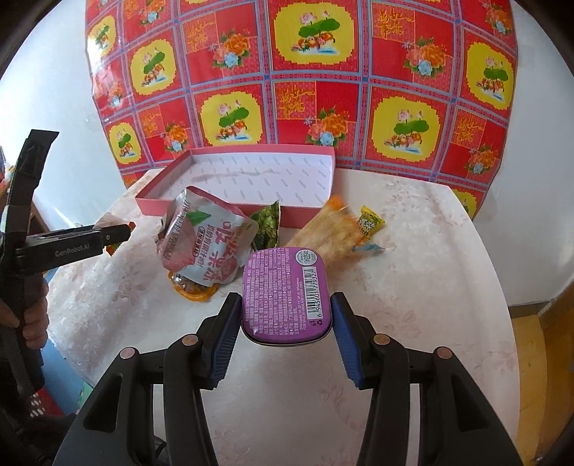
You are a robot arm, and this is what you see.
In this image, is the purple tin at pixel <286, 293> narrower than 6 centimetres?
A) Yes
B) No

A

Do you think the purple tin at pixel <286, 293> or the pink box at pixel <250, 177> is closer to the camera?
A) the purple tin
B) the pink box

A

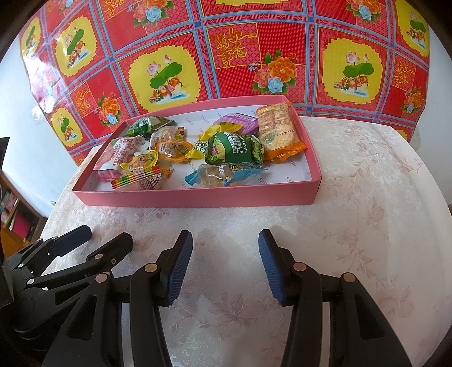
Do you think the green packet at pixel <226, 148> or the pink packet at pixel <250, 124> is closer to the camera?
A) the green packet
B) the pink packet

A

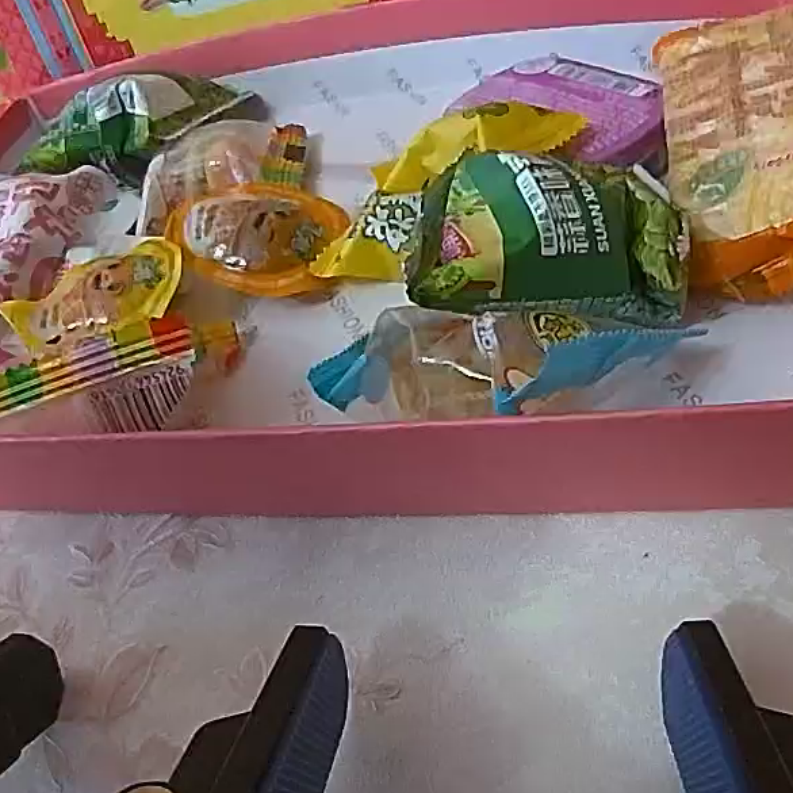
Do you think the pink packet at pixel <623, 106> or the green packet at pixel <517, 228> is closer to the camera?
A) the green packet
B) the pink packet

A

